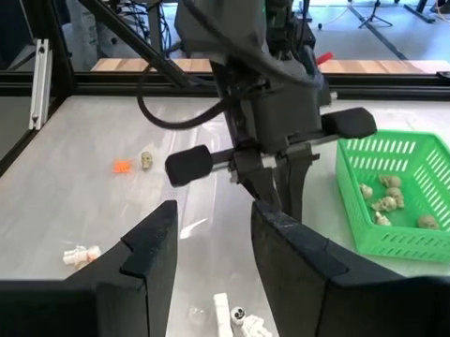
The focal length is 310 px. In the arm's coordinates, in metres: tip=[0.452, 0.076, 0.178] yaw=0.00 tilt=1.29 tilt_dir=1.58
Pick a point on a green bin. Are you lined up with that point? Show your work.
Green bin: at (410, 154)
Where the gripper would land if lowered vertically: below the image
Gap right in the image ~ 0.242 m
Gap up in the image ~ 0.221 m
Image right, in the arm's axes = (cos(yaw), sin(yaw)) = (cos(0.00), sin(0.00)) = (1.000, 0.000)
Image up, in the arm's axes = (-sin(yaw), cos(yaw)) = (0.000, 1.000)
Move = gap right * image right + gap up * image up = 0.242 * (1.000, 0.000) + 0.221 * (0.000, 1.000) = (0.242, 0.221) m
New position = tip + move = (0.452, 0.076) + (0.242, 0.221) = (0.694, 0.297) m
Distance to move = sqrt(0.242**2 + 0.221**2) = 0.328 m
Lined up (within 0.02 m)? 0.328 >= 0.02, so no
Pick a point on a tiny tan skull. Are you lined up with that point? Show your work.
Tiny tan skull: at (147, 157)
Where the gripper would land if lowered vertically: below the image
Gap right in the image ~ -0.077 m
Gap up in the image ~ 0.259 m
Image right, in the arm's axes = (cos(yaw), sin(yaw)) = (cos(0.00), sin(0.00)) = (1.000, 0.000)
Image up, in the arm's axes = (-sin(yaw), cos(yaw)) = (0.000, 1.000)
Move = gap right * image right + gap up * image up = -0.077 * (1.000, 0.000) + 0.259 * (0.000, 1.000) = (-0.077, 0.259) m
New position = tip + move = (0.452, 0.076) + (-0.077, 0.259) = (0.375, 0.335) m
Distance to move = sqrt((-0.077)**2 + 0.259**2) = 0.270 m
Lined up (within 0.02 m)? 0.270 >= 0.02, so no
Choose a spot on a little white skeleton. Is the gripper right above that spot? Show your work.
Little white skeleton: at (384, 205)
Where the gripper would land if lowered vertically: below the image
Gap right in the image ~ 0.189 m
Gap up in the image ~ 0.159 m
Image right, in the arm's axes = (cos(yaw), sin(yaw)) = (cos(0.00), sin(0.00)) = (1.000, 0.000)
Image up, in the arm's axes = (-sin(yaw), cos(yaw)) = (0.000, 1.000)
Move = gap right * image right + gap up * image up = 0.189 * (1.000, 0.000) + 0.159 * (0.000, 1.000) = (0.189, 0.159) m
New position = tip + move = (0.452, 0.076) + (0.189, 0.159) = (0.641, 0.235) m
Distance to move = sqrt(0.189**2 + 0.159**2) = 0.247 m
Lined up (within 0.02 m)? 0.247 >= 0.02, so no
